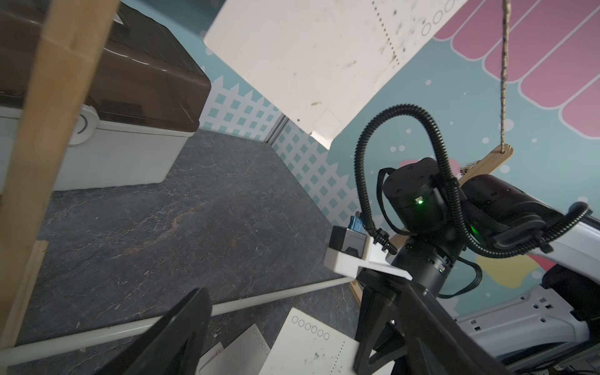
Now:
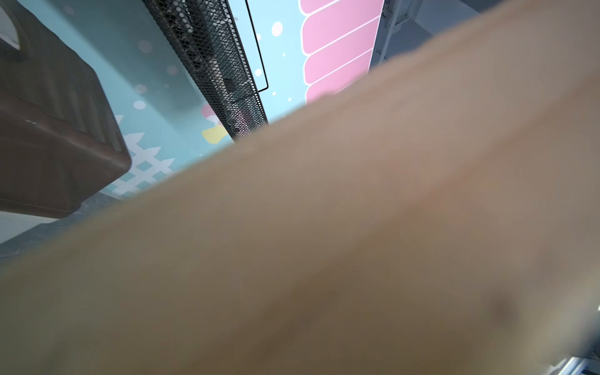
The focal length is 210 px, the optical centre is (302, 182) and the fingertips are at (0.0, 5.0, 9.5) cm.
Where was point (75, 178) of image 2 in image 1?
[185, 100]
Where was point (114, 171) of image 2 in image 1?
[203, 90]
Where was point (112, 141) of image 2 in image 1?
[195, 69]
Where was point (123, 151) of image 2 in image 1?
[203, 75]
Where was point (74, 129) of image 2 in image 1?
[171, 65]
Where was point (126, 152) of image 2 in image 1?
[205, 75]
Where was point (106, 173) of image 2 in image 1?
[199, 93]
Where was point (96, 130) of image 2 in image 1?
[184, 64]
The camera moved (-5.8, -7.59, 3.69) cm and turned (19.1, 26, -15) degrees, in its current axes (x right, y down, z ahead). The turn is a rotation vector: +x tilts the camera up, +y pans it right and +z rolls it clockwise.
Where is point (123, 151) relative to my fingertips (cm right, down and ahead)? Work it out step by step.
In image 1: (203, 75)
Lens distortion: small, but non-square pixels can throw off triangulation
Depth by eye ~ 23.6 cm
Right of the camera ~ -20.2 cm
Down from the camera ~ -3.2 cm
From the fingertips = (right, down, depth) - fingertips = (-20.2, -3.2, 23.6) - (0.0, 5.0, 9.5) = (-20.2, -8.2, 14.1) cm
Between the fingers? no
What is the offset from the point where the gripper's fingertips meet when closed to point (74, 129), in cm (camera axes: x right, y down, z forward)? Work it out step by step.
In image 1: (171, 65)
Lens distortion: small
Without the rotation = (171, 65) rotated by (-19.1, -26, 15) degrees = (67, 65)
Parallax in y = 65 - 129 = -64 px
Pixels from centre = 65 - 182 = -117 px
Depth = (focal length * move down - pixels from centre * move ahead) / parallax = (210 * (-7.59) - (-117) * 3.69) / (-64) = (-1593.9 - (-431.73)) / (-64) = -1162.17 / (-64) = 18.2 cm
Right of the camera ~ -19.9 cm
Down from the camera ~ -4.2 cm
From the fingertips = (right, down, depth) - fingertips = (-19.9, -4.2, 18.2) - (0.0, 5.0, 9.5) = (-19.9, -9.2, 8.7) cm
Between the fingers? no
